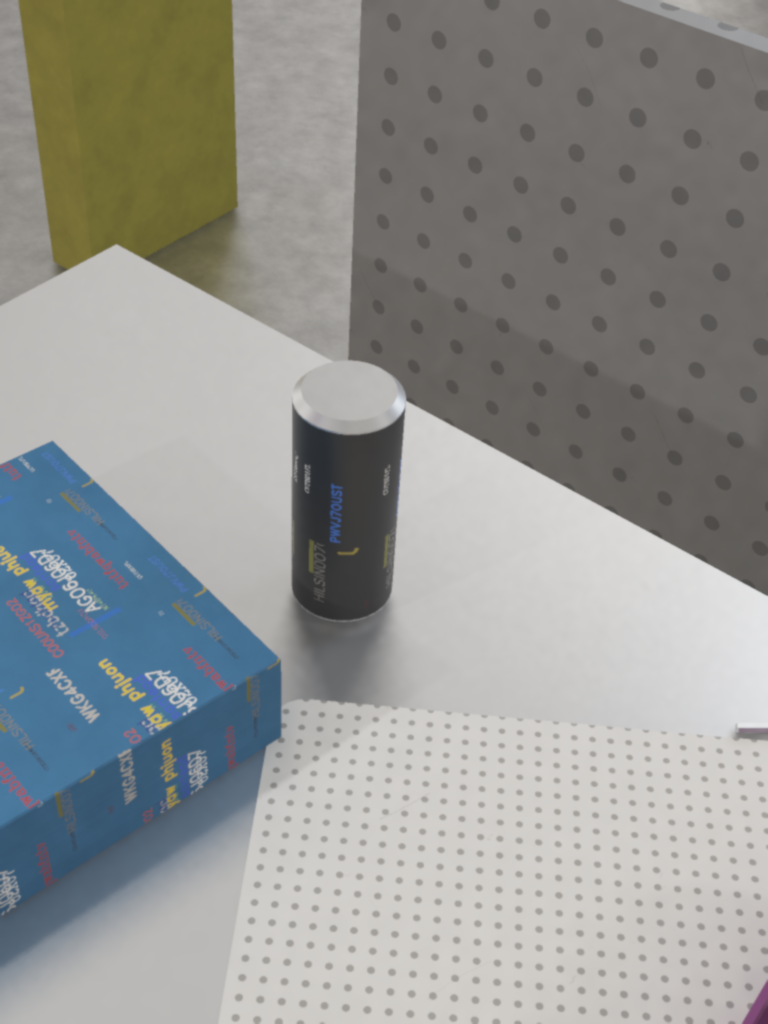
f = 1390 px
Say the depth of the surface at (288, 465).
Estimated at 80.6 centimeters.

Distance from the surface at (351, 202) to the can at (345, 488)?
Close to 224.1 centimeters.

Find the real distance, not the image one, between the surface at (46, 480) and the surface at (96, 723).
It's about 16.0 centimeters.

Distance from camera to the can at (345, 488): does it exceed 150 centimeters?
Nope

